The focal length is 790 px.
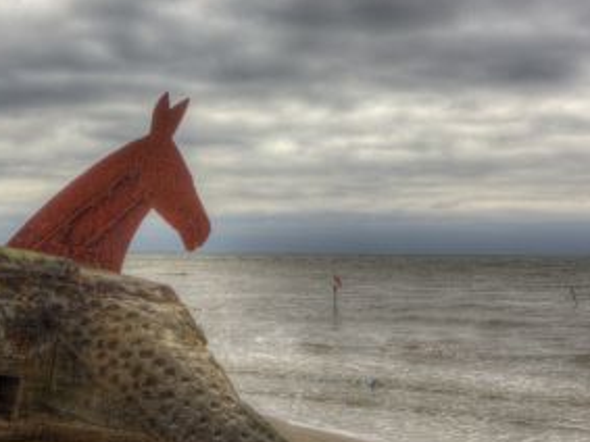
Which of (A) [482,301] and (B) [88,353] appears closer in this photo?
(B) [88,353]

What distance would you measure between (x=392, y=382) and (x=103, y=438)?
8.96 metres

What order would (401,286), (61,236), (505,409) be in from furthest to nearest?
(401,286) → (505,409) → (61,236)

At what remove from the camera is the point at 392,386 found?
1402 cm

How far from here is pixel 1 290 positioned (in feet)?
20.0

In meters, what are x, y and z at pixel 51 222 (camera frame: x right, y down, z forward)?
(-2.51, 0.01, 8.25)

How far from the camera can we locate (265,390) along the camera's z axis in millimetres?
13755

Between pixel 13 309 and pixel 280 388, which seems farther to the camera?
pixel 280 388

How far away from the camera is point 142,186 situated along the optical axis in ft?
28.6

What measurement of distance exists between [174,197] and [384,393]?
6.15 meters

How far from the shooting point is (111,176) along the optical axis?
8.60 meters

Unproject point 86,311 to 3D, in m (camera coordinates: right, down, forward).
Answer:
(-1.67, 0.73, 6.44)

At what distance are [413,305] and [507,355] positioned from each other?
848 inches

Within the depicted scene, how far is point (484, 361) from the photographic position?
17.8 meters

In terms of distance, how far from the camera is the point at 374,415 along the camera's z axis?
11.4 m

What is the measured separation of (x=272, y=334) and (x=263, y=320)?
21.1 ft

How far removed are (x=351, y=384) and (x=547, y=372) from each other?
4688mm

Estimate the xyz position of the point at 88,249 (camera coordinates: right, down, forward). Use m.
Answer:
(-2.14, 0.29, 8.31)

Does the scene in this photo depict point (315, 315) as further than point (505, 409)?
Yes

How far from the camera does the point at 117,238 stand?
8533 millimetres

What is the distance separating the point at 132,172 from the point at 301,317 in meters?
23.9

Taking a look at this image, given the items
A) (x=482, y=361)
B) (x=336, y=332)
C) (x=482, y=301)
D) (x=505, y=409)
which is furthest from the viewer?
(x=482, y=301)

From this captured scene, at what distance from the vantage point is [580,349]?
2078 centimetres
